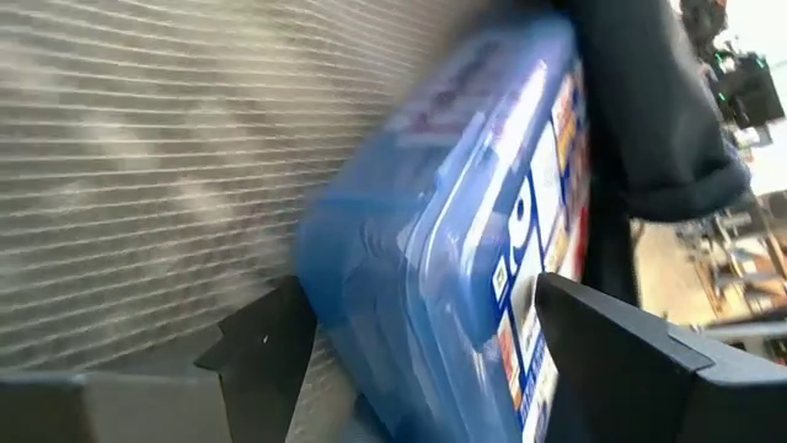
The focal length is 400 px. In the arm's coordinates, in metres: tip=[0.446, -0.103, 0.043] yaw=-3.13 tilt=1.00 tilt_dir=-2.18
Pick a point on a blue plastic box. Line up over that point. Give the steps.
Blue plastic box: pixel (480, 234)
Where the gripper would land: (431, 291)
Offset right in the image: about -0.007 m, ignoring height (the point only appears right of the landing spot because of the viewpoint)
Offset up in the image: about 0.008 m
Image right, in the arm's axes = (cos(yaw), sin(yaw)) = (cos(-3.13), sin(-3.13)) = (-1.000, -0.012)
Image up, in the arm's axes = (-sin(yaw), cos(yaw)) = (0.012, -1.000)
Move = offset right * image right + offset up * image up = -0.007 * (-1.000, -0.012) + 0.008 * (0.012, -1.000) = (0.007, -0.008) m
Goal = tip + move = (0.446, -0.103) + (0.007, -0.008) = (0.453, -0.111) m
Distance to move = sqrt(0.007^2 + (-0.008)^2) = 0.011 m
Lined up to begin with (within 0.02 m)? 0.011 < 0.02, so yes
